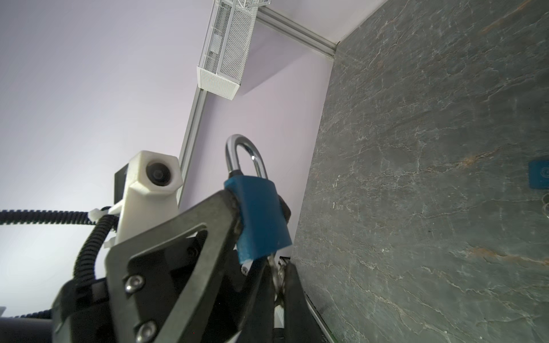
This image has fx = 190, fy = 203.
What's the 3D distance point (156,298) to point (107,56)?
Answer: 26.4 inches
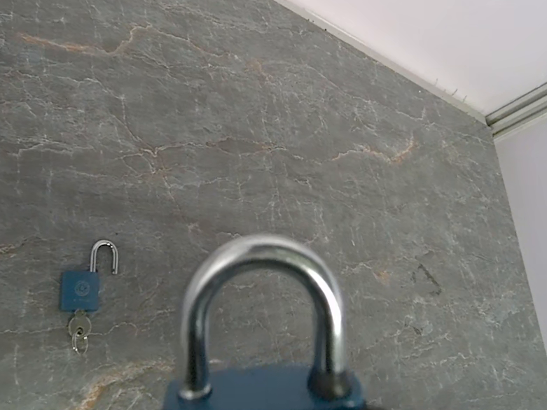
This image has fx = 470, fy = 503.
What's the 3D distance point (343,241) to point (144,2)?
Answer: 11.9 inches
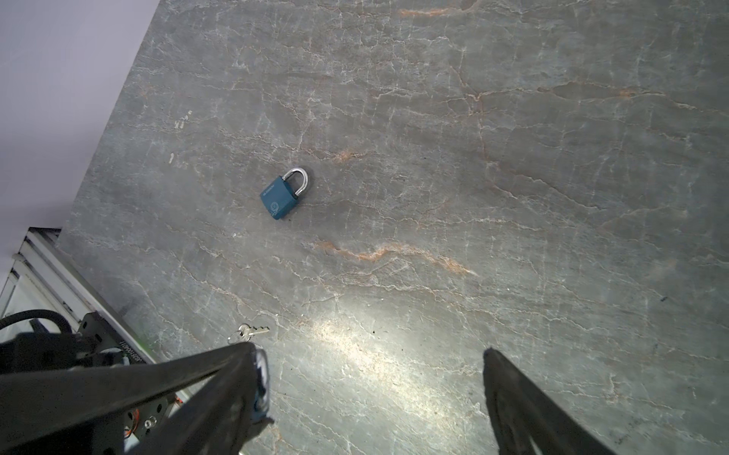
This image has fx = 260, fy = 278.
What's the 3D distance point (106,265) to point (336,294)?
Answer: 15.2 inches
